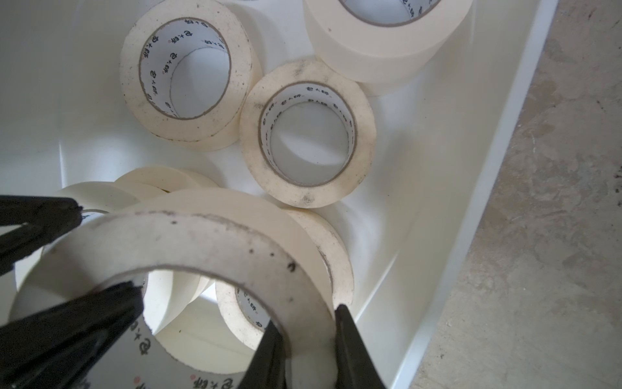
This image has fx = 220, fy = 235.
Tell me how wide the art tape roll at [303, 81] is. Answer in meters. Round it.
0.11 meters
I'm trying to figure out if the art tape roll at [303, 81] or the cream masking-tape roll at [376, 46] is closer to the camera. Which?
the cream masking-tape roll
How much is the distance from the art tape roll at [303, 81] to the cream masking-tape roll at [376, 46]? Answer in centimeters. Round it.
6 centimeters
